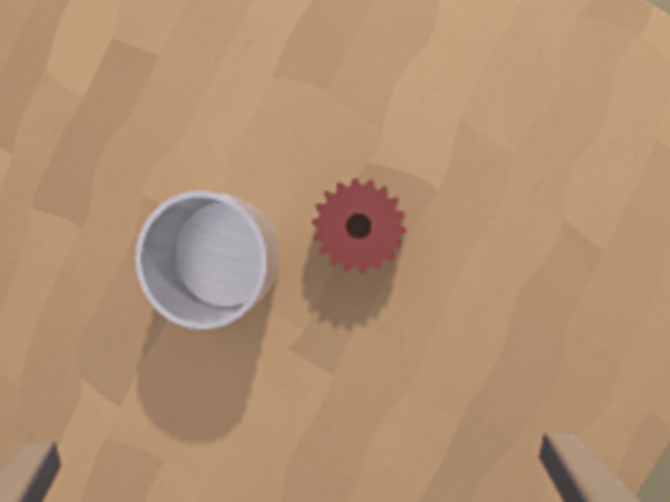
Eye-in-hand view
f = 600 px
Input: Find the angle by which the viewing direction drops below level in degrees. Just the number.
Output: 84
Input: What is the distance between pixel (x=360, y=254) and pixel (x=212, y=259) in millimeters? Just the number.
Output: 85
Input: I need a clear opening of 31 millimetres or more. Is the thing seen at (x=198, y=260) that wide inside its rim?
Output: Yes
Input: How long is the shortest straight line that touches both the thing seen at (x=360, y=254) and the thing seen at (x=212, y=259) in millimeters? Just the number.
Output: 20
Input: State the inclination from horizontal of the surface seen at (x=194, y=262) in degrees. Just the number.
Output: 0
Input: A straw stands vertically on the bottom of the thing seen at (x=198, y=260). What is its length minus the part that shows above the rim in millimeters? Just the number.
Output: 45
